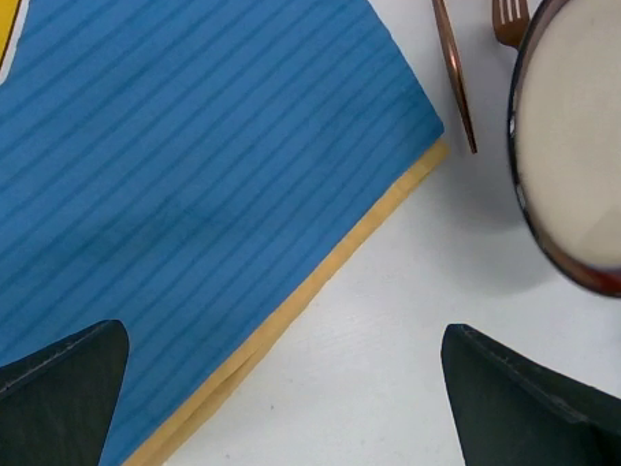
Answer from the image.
> If the camera were level and pointing due south, would the matching fork located at [506, 4] be toward the east or west?
west
> If the matching fork located at [506, 4] slid a bit rightward in the camera's view, would the room between it and the gripper become larger or smaller?
larger
> Which direction in the camera image, right or left, would you advise sending the gripper so it ends up nearer the copper-coloured knife located at [445, 45]?
right
> Because of the copper-coloured knife located at [445, 45], which side of the frame is the risky lane, right or left?
right
